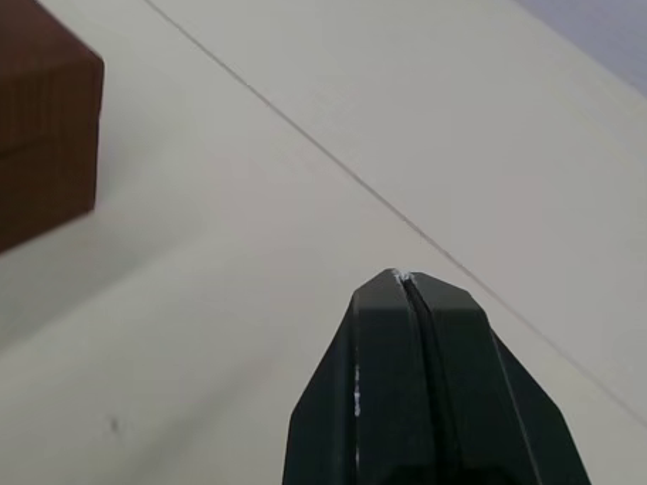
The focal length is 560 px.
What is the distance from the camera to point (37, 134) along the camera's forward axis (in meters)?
0.189

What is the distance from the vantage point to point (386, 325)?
7.1 centimetres

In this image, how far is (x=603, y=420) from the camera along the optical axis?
0.787 feet

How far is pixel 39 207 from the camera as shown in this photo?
8.32 inches

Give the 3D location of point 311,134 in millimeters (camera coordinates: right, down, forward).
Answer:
(-6, -59, 301)

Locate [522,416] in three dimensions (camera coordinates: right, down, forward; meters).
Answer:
(0.023, 0.020, 0.063)

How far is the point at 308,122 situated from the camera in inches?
12.05

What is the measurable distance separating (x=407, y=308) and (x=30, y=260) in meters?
0.176

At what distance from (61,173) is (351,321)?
0.172 m

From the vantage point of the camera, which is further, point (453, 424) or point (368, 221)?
point (368, 221)

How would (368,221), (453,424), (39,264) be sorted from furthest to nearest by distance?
1. (368,221)
2. (39,264)
3. (453,424)

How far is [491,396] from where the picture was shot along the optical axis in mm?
63

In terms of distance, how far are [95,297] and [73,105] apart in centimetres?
6.7

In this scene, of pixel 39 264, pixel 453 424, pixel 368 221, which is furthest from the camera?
pixel 368 221

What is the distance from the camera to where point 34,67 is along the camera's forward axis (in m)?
0.176

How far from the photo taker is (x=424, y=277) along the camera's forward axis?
3.35 inches

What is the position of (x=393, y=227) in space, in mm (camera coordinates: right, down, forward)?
(35, -7, 275)

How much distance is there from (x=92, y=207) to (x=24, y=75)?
7.0cm

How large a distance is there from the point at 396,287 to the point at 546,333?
0.208 meters

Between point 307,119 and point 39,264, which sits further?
point 307,119

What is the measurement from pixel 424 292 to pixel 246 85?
9.99 inches

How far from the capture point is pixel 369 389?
63mm
